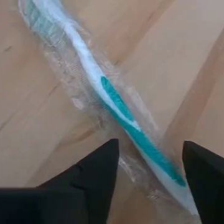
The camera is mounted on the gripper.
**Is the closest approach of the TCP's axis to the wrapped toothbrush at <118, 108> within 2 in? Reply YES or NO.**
YES

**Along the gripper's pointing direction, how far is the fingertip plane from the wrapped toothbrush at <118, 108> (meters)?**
0.006 m

